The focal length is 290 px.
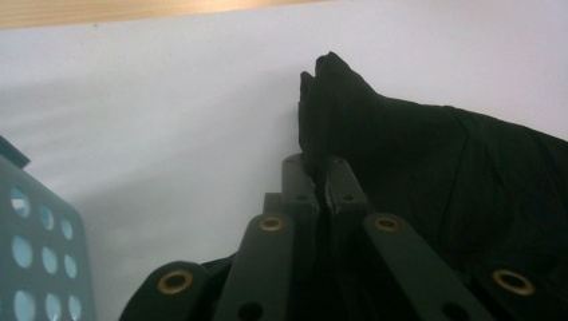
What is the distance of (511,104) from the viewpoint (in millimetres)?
237

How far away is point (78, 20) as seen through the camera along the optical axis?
0.187 meters

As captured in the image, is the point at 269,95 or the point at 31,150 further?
the point at 269,95

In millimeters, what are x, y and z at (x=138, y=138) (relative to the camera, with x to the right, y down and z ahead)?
(-79, -12, 159)

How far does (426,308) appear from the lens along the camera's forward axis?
48 mm

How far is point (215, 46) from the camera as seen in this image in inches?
7.87

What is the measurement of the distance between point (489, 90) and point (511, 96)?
0.067 feet

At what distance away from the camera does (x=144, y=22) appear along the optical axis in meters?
0.197

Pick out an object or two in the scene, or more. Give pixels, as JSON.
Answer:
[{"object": "black cloth", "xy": [402, 161]}]

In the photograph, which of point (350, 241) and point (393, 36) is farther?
point (393, 36)

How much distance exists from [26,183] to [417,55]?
26.2 centimetres

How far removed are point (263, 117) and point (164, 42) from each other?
86 millimetres

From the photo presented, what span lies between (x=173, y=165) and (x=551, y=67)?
13.70 inches

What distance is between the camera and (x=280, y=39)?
21.6cm

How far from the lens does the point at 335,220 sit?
0.078 metres

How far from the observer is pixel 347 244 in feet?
0.257

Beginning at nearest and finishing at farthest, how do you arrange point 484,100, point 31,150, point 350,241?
1. point 350,241
2. point 31,150
3. point 484,100

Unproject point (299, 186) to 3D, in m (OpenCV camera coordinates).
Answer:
(0.005, 0.008, 0.088)
